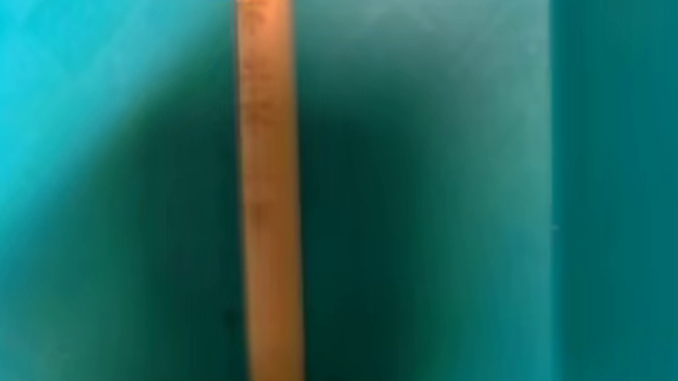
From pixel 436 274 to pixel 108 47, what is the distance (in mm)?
56

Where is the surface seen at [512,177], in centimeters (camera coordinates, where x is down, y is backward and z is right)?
(-0.2, -9.5, 2.3)

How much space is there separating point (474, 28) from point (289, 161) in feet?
0.10

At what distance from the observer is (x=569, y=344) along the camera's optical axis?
96mm

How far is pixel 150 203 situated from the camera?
0.316 feet

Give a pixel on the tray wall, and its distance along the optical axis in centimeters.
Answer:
[636, 116], 8.5 centimeters

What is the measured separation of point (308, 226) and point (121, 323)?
0.103 ft

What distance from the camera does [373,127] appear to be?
0.10 meters

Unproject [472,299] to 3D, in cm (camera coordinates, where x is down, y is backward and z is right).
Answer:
(1.5, -9.7, 1.8)

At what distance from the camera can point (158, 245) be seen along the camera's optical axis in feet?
0.32

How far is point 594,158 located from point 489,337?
2.8 centimetres

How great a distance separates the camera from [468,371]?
0.10 metres

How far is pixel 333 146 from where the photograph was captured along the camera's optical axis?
0.10 m

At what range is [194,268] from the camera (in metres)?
0.10

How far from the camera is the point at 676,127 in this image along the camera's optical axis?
3.23 inches
